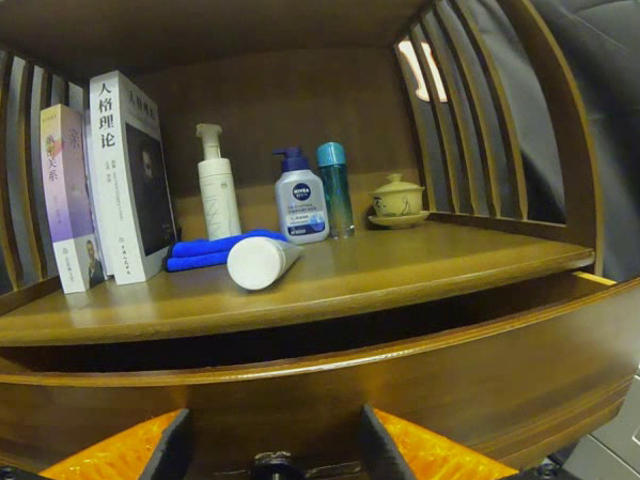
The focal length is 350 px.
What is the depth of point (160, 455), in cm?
10.3
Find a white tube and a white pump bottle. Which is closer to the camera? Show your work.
White tube: at (265, 256), depth ≈ 24.0 cm
White pump bottle: at (213, 168), depth ≈ 41.2 cm
Depths: 24.0 < 41.2
Answer: white tube
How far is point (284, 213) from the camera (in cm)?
42.6
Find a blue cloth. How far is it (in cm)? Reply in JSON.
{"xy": [199, 253], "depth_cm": 37.0}
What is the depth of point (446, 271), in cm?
21.8
